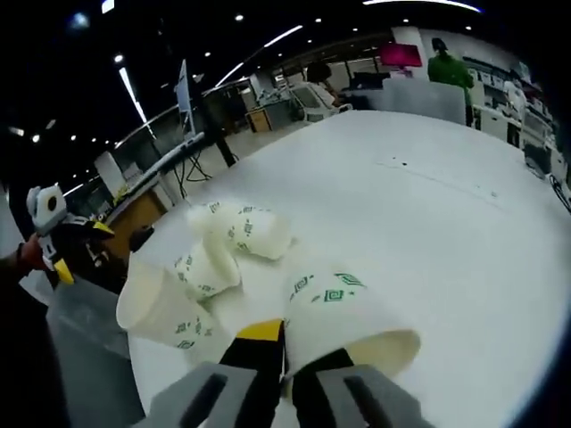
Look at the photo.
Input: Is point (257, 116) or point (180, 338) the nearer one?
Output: Point (180, 338)
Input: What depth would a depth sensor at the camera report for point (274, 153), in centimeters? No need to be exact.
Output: 57 centimeters
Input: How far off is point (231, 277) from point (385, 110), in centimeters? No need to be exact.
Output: 102 centimeters
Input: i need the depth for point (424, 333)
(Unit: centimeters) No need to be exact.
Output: 11 centimeters
